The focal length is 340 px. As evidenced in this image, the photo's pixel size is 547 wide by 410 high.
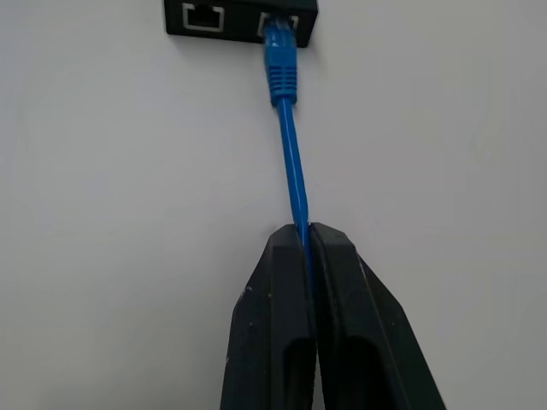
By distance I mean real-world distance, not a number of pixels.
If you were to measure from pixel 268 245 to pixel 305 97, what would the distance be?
6.8 centimetres

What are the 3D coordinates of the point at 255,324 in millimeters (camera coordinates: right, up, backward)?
(-2, -22, -62)

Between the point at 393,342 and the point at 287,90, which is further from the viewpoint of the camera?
the point at 287,90

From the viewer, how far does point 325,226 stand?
8.9 cm

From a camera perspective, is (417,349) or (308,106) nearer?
(417,349)

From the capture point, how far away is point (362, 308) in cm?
6.2

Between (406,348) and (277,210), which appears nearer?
(406,348)

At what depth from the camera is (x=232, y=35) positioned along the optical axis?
0.405ft

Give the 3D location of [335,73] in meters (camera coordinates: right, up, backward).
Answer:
(0.026, 0.051, -0.132)

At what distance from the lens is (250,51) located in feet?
0.422

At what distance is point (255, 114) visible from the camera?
0.395ft

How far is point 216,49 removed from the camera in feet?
0.413

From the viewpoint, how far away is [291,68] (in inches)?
4.40

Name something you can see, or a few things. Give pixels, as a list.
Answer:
- blue Ethernet cable [291, 163]

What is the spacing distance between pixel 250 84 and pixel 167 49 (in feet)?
0.107

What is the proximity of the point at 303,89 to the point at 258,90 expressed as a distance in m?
0.017

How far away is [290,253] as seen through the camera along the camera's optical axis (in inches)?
2.95

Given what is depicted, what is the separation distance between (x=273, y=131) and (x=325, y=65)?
0.126 feet
